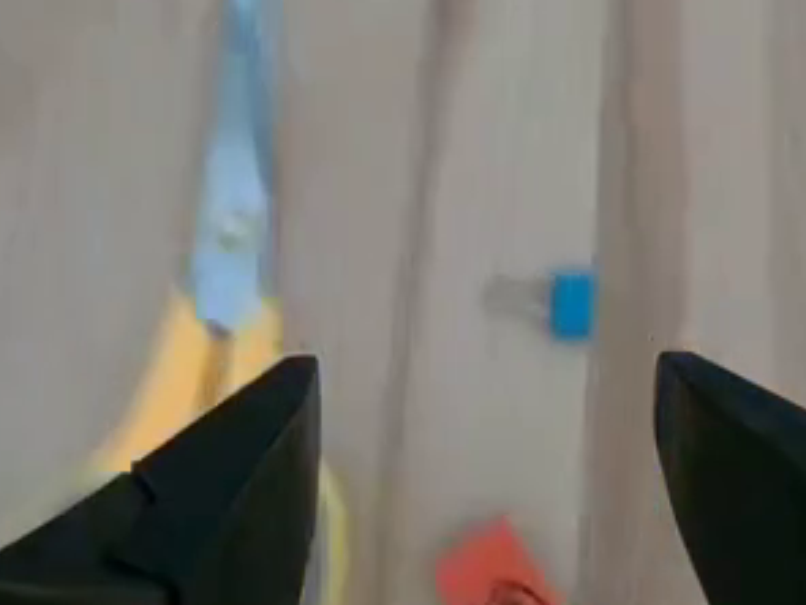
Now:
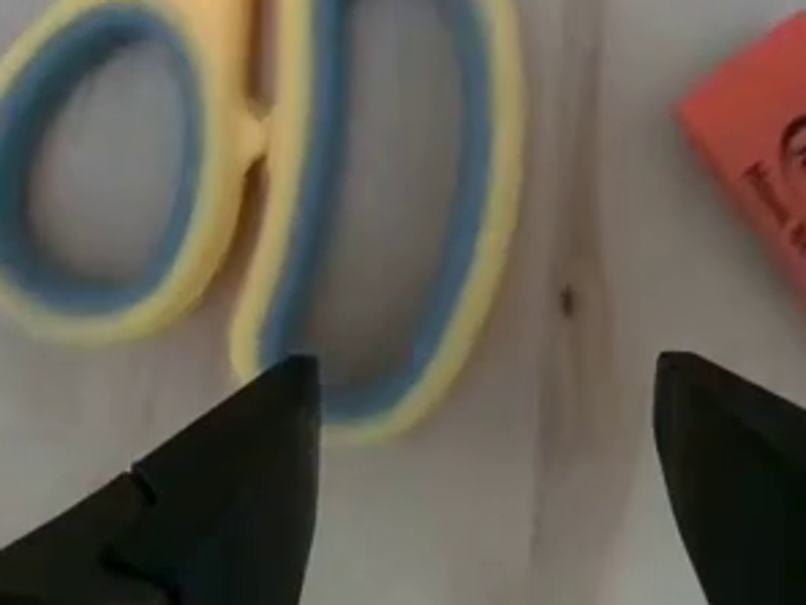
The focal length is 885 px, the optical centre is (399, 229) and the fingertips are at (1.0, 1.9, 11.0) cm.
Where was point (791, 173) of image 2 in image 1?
out of view
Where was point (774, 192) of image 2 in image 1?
out of view
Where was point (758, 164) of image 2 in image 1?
out of view
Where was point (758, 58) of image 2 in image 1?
[478, 543]
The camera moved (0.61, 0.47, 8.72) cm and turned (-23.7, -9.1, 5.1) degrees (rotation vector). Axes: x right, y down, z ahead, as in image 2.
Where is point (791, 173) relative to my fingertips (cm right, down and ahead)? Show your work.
Same point in image 1: out of view, so can't triangulate
Depth ≈ 11.1 cm
Right of the camera = (x − centre x) × depth / focal length = (791 − 399) × 11.1 / 885 = 4.9 cm
Down from the camera = (y − centre y) × depth / focal length = (173 − 229) × 11.1 / 885 = -0.7 cm
Offset = (right, down, depth) − fingertips = (4.9, -0.7, 11.1) − (1.0, 1.9, 11.0) = (3.9, -2.6, 0.1) cm
If I closed now, would that point be between the fingertips? no
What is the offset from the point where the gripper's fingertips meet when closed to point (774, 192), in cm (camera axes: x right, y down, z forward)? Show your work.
Same point in image 1: out of view, so can't triangulate
Depth ≈ 11.2 cm
Right of the camera = (x − centre x) × depth / focal length = (774 − 399) × 11.2 / 885 = 4.7 cm
Down from the camera = (y − centre y) × depth / focal length = (192 − 229) × 11.2 / 885 = -0.5 cm
Offset = (right, down, depth) − fingertips = (4.7, -0.5, 11.2) − (1.0, 1.9, 11.0) = (3.7, -2.4, 0.2) cm
If I closed now, would that point be between the fingertips? no
